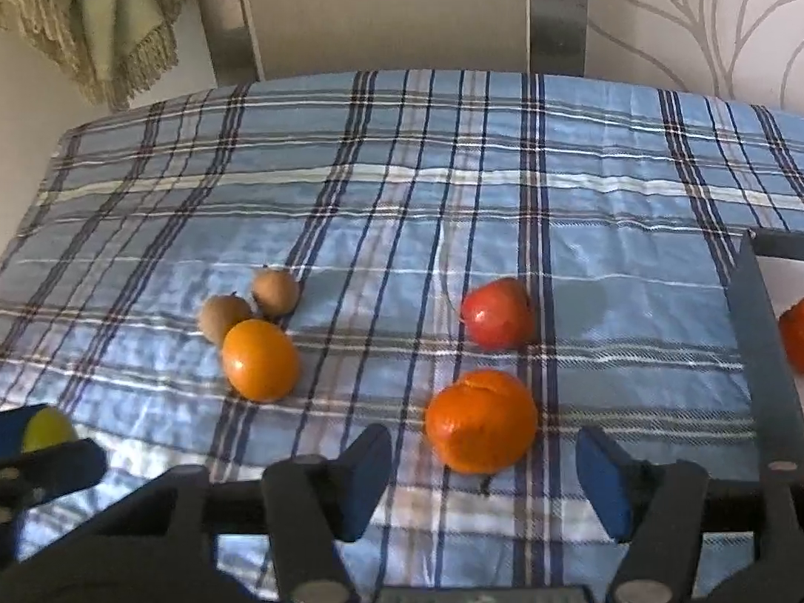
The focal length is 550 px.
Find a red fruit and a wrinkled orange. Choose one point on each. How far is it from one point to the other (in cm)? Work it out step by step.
Red fruit: at (499, 314), depth ≈ 22.6 cm
Wrinkled orange: at (483, 419), depth ≈ 18.2 cm
Offset across the image ≈ 3.5 cm
Depth offset = 22.6 − 18.2 = 4.4 cm
Straight-line distance = √(offset across the image² + depth offset²) = √(3.5² + 4.4²) = 5.6 cm
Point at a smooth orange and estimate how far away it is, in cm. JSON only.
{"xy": [260, 360], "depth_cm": 21.0}
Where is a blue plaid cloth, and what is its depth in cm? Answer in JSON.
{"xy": [549, 158], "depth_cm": 35.7}
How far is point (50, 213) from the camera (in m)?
0.361
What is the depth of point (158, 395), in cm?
22.3
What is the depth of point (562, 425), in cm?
21.0
